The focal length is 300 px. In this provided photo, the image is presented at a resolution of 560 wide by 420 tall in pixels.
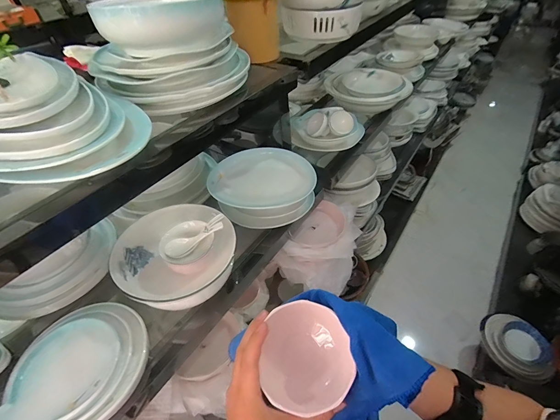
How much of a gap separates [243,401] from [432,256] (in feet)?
7.020

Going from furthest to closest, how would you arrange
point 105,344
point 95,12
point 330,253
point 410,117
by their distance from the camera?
point 410,117, point 330,253, point 105,344, point 95,12

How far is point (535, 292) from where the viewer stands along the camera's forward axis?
5.155ft

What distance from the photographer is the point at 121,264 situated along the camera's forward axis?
0.648 meters

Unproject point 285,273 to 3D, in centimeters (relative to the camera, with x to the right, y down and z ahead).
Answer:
(1.9, 21.6, 101.1)

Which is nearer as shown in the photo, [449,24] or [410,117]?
[410,117]

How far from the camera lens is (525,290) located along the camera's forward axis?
63.14 inches

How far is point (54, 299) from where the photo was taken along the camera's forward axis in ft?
2.341

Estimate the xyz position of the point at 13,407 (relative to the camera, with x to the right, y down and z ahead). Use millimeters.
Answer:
(-463, 344, 516)

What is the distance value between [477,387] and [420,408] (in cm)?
7.5

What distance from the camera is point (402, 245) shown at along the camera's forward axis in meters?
2.169

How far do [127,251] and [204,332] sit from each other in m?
0.296

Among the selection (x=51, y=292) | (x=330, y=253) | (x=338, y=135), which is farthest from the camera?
(x=338, y=135)

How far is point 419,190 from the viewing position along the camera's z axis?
7.597ft

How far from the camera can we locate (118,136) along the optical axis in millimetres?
496

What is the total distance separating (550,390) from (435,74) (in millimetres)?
2055

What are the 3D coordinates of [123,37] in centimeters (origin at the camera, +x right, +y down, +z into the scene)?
(-28.5, -31.4, 54.1)

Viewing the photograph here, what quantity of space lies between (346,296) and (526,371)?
2.499ft

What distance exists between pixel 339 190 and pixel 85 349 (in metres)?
0.904

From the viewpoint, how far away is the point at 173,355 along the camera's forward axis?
756 millimetres

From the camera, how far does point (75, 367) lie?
1.847 ft

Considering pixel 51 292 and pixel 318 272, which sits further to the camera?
pixel 318 272

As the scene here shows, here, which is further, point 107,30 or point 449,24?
point 449,24
